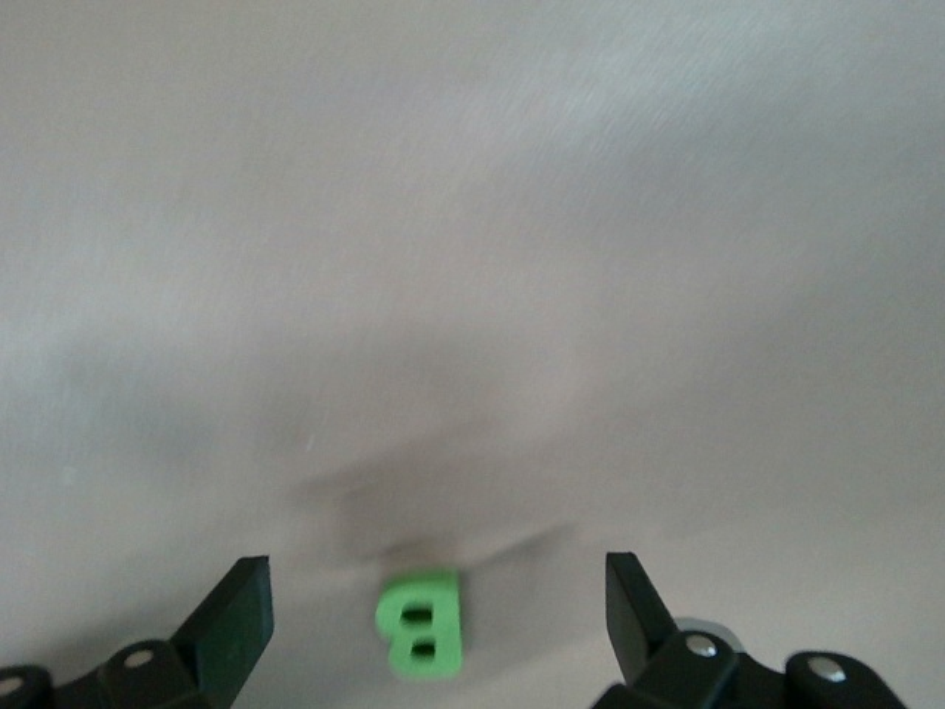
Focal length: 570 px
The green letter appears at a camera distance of 17.2 centimetres.
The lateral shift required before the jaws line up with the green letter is 0.7 centimetres left.
